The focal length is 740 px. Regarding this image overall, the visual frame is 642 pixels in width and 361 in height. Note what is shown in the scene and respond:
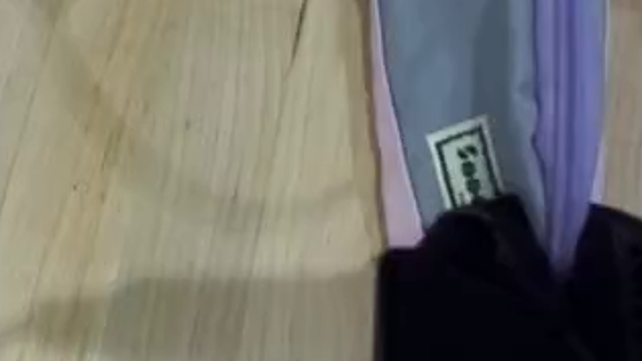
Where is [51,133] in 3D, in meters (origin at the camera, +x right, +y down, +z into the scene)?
(-0.098, -0.017, 0.277)

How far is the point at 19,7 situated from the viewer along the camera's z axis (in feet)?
0.949

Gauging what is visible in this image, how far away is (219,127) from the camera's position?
0.278 meters

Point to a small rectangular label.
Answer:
[471, 170]

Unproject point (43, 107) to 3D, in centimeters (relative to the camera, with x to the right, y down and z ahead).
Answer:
(-10.2, -2.7, 27.9)

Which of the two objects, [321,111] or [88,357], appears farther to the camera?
[321,111]

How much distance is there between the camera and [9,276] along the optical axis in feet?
0.866

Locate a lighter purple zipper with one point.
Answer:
[553, 31]

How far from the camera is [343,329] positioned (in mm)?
260

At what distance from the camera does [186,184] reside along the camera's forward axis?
0.893ft

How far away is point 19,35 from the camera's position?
28.6 cm

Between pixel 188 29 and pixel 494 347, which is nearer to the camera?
pixel 494 347

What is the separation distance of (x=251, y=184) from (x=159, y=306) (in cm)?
5.3

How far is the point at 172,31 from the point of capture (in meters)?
0.287

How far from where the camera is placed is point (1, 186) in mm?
272

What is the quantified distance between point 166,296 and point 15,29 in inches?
4.66

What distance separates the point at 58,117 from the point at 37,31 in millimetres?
36

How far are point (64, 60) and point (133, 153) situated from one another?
0.046m
